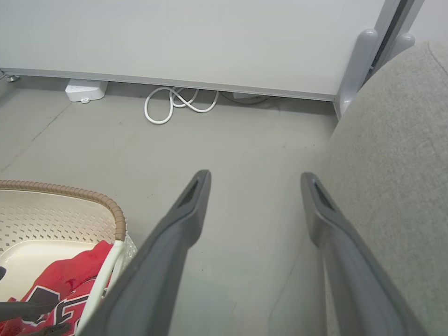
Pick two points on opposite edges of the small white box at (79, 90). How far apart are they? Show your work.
True size ≈ 10.0 cm
Endpoints: (65, 89), (104, 92)
Size in the image = √((104 − 65)² + (92 − 89)²) = 39 px
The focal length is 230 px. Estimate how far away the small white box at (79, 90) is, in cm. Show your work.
Depth = focal length × true size / size in the image = 230 × 10.0 / 39 = 59.0 cm
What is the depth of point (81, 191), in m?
0.282
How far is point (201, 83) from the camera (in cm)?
58.6
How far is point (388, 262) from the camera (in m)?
0.155
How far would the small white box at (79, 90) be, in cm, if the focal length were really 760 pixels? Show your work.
Depth = focal length × true size / size in the image = 760 × 10.0 / 39 = 194.9 cm
